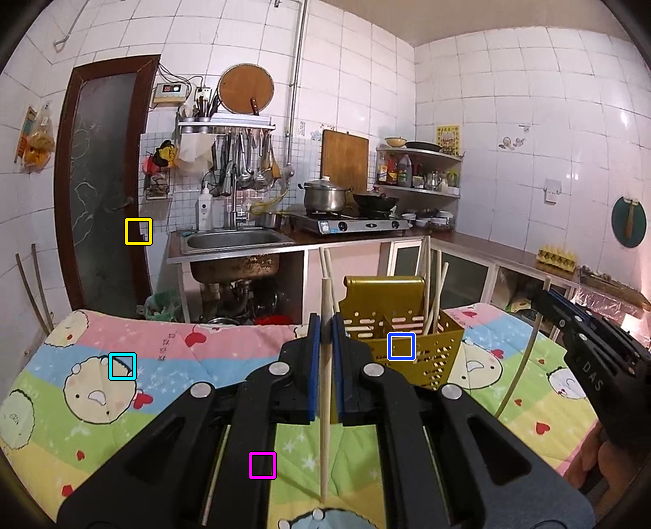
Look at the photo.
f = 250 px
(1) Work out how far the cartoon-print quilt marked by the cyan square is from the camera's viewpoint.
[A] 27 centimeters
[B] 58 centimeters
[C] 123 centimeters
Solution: [A]
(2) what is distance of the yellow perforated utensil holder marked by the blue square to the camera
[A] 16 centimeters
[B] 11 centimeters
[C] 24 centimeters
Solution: [C]
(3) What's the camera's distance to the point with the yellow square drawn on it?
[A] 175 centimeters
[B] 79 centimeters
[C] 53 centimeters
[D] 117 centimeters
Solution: [D]
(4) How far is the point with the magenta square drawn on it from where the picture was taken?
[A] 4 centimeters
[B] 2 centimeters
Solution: [A]
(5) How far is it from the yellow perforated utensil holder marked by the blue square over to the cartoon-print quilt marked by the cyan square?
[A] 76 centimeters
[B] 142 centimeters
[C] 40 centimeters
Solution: [C]
